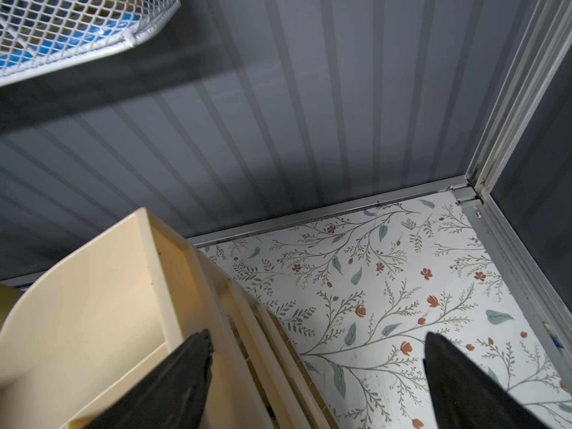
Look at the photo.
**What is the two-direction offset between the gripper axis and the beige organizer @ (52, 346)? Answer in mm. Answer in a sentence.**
Shift 187 mm left and 66 mm down.

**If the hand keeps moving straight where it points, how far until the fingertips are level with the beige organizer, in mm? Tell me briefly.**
Estimated 46 mm.

